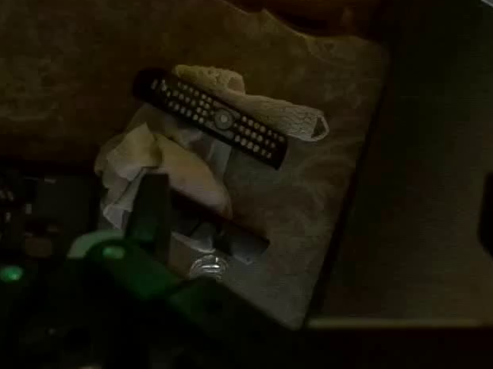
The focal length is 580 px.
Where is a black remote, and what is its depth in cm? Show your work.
Position in the image: (164, 90)
Edges: (136, 76), (285, 153)
Size in the image = sqrt((285 - 136)^2 + (153 - 76)^2) = 168 px
Real size: about 21.9 cm
Depth = focal length * real size / size in the image = 580 * 21.9 / 168 = 75.6 cm
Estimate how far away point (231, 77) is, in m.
0.733
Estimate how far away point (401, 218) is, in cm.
71.2
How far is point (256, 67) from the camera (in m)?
0.748
